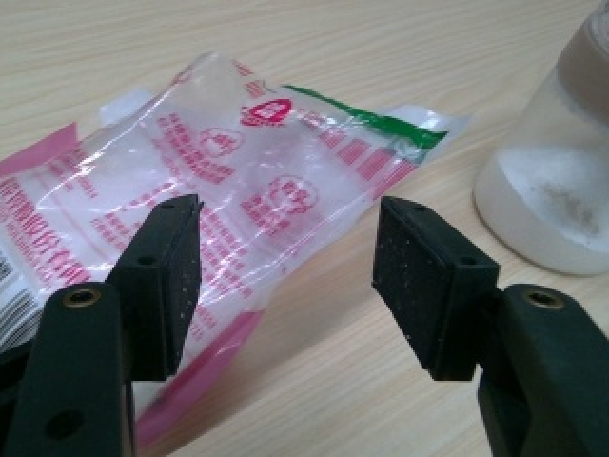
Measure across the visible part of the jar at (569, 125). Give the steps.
Actual size: about 10.5 cm
Opposite edges: (569, 42), (569, 273)
Size in the image = 273 - 42 = 231 px
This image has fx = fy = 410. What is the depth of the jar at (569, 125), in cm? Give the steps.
Distance from the camera = focal length * actual size / size in the image = 410 * 10.5 / 231 = 18.6 cm
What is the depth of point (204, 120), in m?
0.187
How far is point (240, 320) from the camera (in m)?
0.141
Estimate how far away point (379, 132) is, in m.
0.190
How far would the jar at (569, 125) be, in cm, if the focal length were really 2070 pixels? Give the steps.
Distance from the camera = focal length * actual size / size in the image = 2070 * 10.5 / 231 = 94.1 cm
